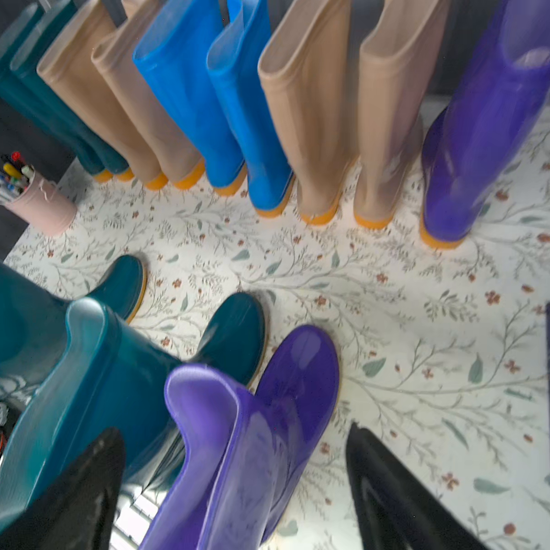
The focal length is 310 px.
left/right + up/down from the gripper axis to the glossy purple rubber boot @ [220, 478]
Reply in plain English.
In the gripper frame, pointing the fingers straight at the glossy purple rubber boot @ [220, 478] calls for a shift of 0.010 meters to the left and 0.068 meters down.

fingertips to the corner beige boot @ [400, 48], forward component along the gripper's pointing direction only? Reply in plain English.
Measured along the approach axis, the fingertips are short of the corner beige boot @ [400, 48] by 0.221 meters.

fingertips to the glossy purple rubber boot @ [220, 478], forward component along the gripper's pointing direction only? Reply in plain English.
Measured along the approach axis, the fingertips are short of the glossy purple rubber boot @ [220, 478] by 0.032 meters.

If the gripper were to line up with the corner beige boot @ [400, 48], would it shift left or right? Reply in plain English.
To center on the corner beige boot @ [400, 48], the arm must translate right.

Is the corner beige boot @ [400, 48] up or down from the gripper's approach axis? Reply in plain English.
In gripper coordinates, the vertical direction toward the corner beige boot @ [400, 48] is up.

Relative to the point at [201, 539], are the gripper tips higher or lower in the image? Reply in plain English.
The gripper tips are higher in the image.

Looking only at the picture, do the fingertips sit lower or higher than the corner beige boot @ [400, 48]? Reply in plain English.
The fingertips are lower in the picture.

